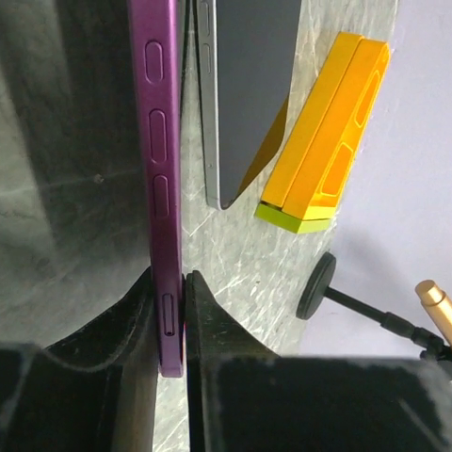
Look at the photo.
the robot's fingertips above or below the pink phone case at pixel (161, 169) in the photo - below
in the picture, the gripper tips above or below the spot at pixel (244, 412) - above
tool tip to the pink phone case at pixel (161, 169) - 6.6 cm
